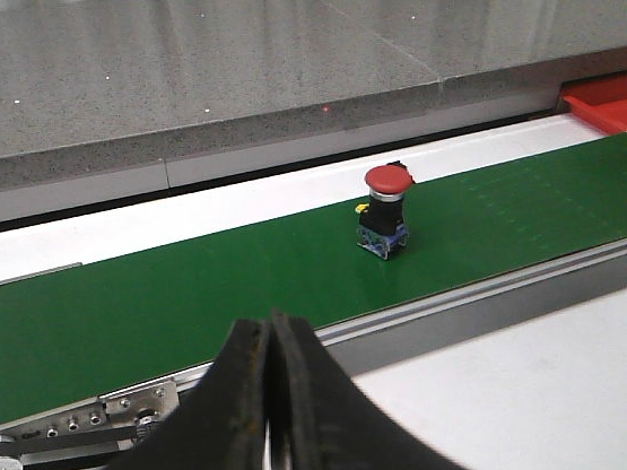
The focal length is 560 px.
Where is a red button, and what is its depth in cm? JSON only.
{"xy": [390, 179], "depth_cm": 46.2}
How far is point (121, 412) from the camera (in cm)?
39.6
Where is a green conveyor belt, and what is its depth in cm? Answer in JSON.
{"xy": [80, 332], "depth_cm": 43.7}
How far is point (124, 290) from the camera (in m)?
0.47
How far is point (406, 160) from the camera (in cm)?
76.1
